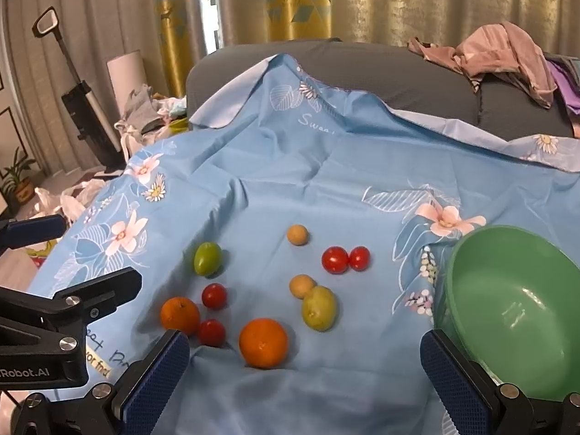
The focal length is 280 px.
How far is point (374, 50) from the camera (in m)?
0.545
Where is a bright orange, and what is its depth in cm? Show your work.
Location: (262, 339)
Endpoints: (238, 343), (288, 343)
Apparent span = 288 − 238 = 50 px
Actual span ≈ 4.4 cm
Distance from the camera = focal length × actual span / apparent span = 280 × 4.4 / 50 = 24.6 cm
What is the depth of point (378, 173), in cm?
46.1
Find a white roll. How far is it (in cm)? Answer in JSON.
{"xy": [127, 75], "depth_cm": 83.2}
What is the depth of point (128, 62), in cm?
80.1
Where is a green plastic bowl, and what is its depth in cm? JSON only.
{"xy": [522, 311], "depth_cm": 25.4}
